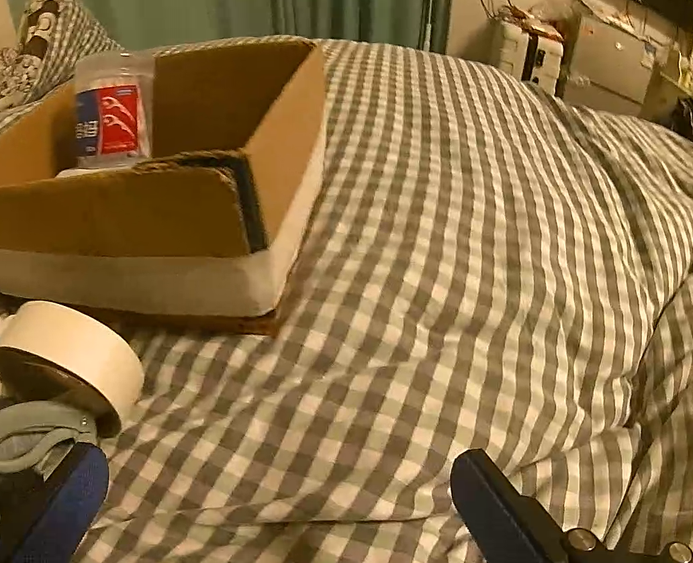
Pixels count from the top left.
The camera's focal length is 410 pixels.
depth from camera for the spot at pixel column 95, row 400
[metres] ~0.170m
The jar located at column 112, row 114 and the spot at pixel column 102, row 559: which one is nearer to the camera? The spot at pixel column 102, row 559
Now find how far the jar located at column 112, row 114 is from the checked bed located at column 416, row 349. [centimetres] ~25.4cm
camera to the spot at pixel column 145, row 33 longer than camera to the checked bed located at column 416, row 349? Yes
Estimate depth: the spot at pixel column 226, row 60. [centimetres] ~27.8cm
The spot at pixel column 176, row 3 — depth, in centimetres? ~114.3cm
